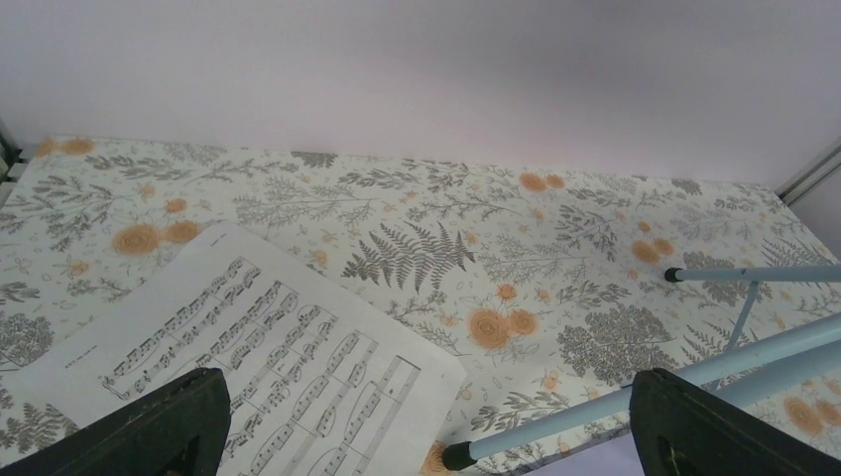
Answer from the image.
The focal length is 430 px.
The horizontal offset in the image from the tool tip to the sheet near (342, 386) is 7 cm left.
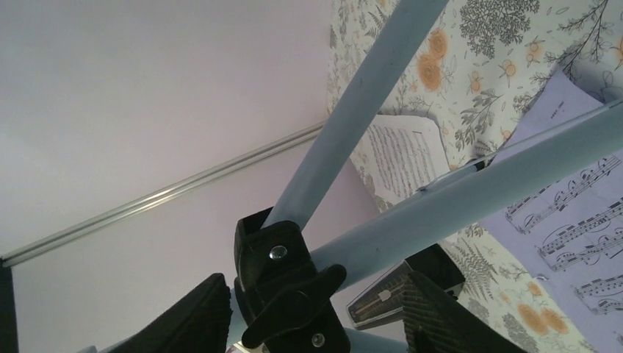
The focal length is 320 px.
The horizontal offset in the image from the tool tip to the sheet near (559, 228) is 23 cm right.
